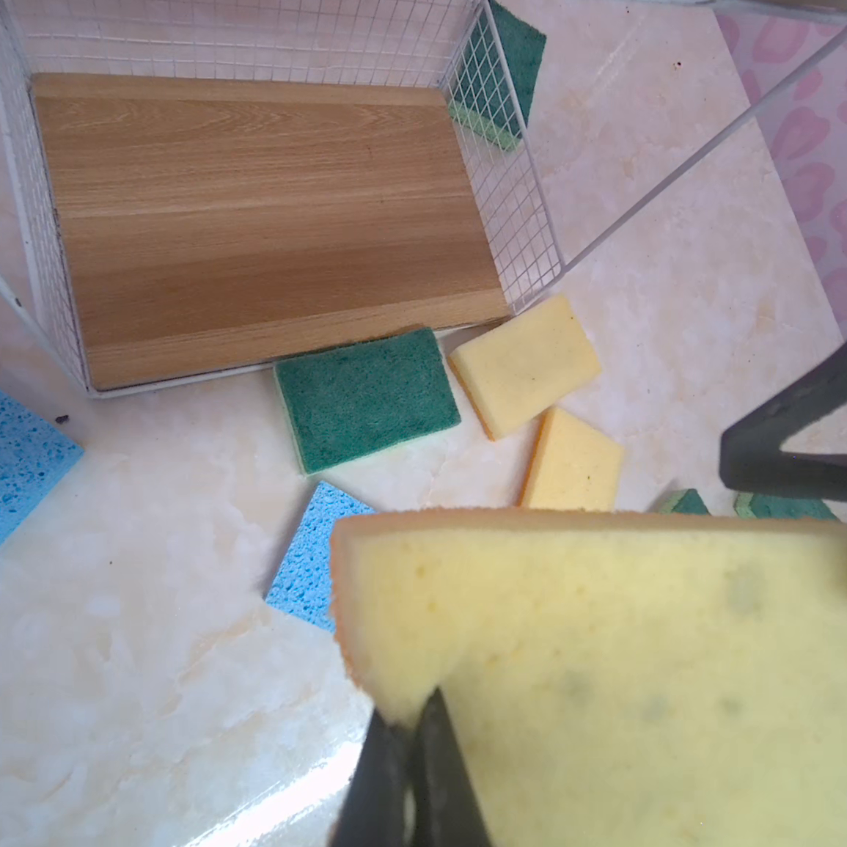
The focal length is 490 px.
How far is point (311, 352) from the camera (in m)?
0.328
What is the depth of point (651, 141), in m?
0.514
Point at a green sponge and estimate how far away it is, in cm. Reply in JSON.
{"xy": [368, 394], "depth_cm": 32.7}
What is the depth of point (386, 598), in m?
0.078
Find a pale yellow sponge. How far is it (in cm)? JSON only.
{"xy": [671, 666], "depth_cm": 9.0}
